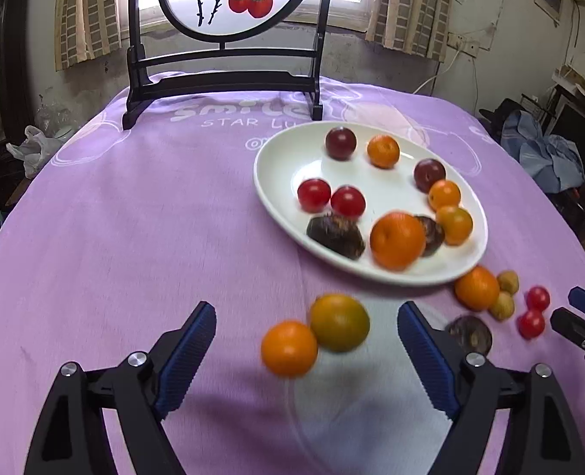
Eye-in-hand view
| camera depth of the greenish-orange fruit at [339, 321] | 6.1 inches. |
| d_depth(the spot at [141, 118], the spot at [427, 357]) | 12.7 inches. |
| spatial distance the spot at [223, 177] to the white plate at [283, 155] | 2.8 inches. |
| the white plate at [283, 155] observed depth | 11.4 inches. |
| Euclidean the spot at [328, 313]–the greenish-orange fruit at [339, 321] | 0.4 inches. |
| range to the spot at [328, 313] | 6.2 inches. |
| the spot at [227, 335] z distance from camera | 6.8 inches. |
